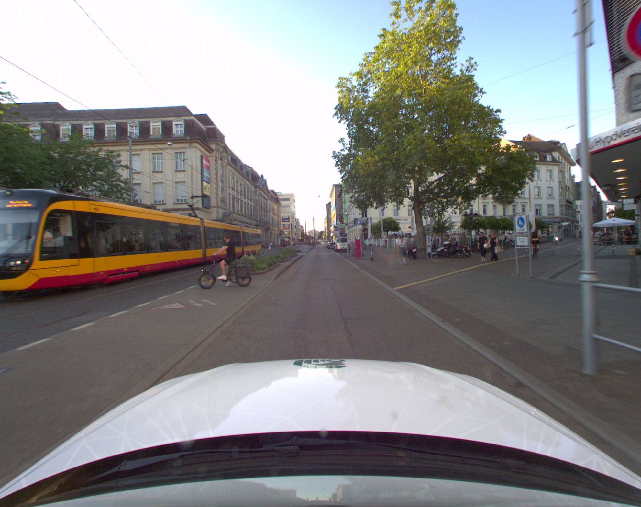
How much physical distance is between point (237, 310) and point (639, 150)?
9.23 m

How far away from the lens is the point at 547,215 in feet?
220

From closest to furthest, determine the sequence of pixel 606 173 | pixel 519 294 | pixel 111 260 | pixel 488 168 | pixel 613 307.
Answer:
pixel 613 307 < pixel 519 294 < pixel 606 173 < pixel 111 260 < pixel 488 168

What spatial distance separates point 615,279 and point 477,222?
27.1 m

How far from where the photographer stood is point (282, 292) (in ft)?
32.1

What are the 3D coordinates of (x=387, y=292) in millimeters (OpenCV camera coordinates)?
(2015, 1150, 9599)

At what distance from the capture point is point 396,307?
739 cm

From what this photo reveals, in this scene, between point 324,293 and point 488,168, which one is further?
point 488,168

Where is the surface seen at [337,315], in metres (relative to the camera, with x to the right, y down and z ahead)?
(0.34, 1.26, 6.67)

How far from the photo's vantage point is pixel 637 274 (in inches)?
397

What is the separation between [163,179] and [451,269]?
44.2 meters

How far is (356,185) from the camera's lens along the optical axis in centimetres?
2561

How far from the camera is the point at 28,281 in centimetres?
910

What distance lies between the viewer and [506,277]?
10963mm

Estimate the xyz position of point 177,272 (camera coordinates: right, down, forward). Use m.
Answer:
(-8.17, 1.08, 17.79)

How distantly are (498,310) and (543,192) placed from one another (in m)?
75.8

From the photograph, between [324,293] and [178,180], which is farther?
[178,180]

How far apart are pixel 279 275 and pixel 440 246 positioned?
16.3m

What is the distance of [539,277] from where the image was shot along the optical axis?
10.6 meters

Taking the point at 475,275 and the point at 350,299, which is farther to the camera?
the point at 475,275

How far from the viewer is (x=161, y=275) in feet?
55.2

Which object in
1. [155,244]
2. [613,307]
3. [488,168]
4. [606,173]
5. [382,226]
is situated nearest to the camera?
[613,307]

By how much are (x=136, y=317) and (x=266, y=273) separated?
760 centimetres
